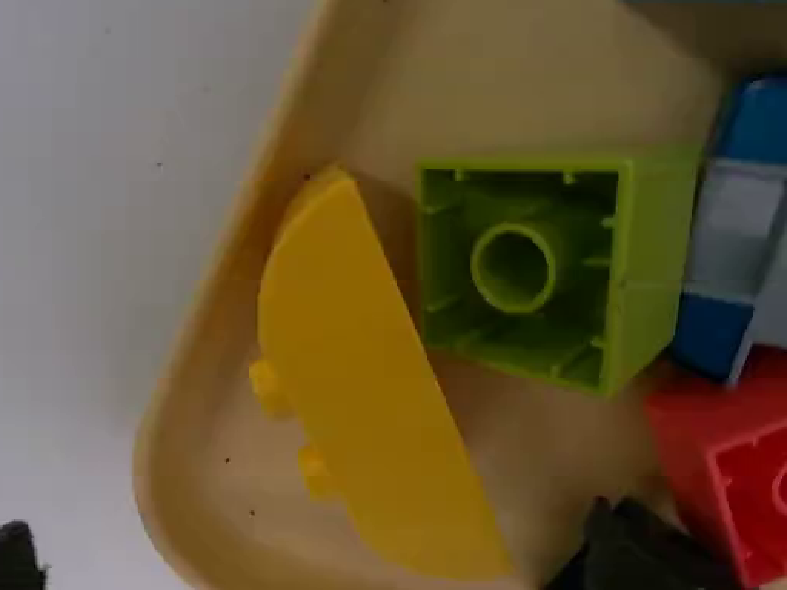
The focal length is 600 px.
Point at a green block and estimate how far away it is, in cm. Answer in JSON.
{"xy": [644, 268], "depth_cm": 8.1}
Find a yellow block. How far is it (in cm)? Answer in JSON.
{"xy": [375, 391], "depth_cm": 8.5}
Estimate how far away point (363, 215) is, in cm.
7.4
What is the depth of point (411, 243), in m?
0.11
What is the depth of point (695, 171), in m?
0.09
